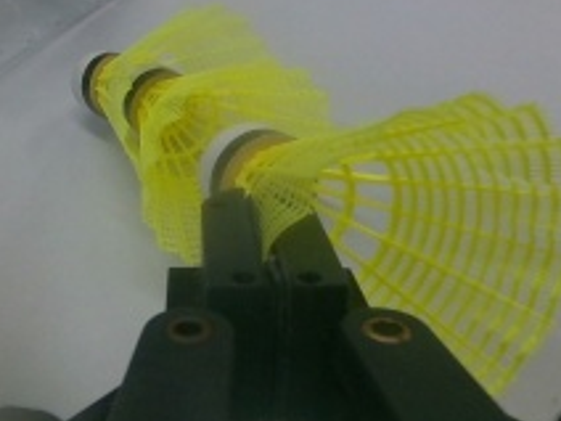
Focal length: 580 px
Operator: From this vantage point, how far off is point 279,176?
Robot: 11.8cm
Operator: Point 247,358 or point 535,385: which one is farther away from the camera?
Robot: Point 535,385
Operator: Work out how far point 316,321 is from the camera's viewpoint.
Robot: 8.1cm
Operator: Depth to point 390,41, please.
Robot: 25.1cm
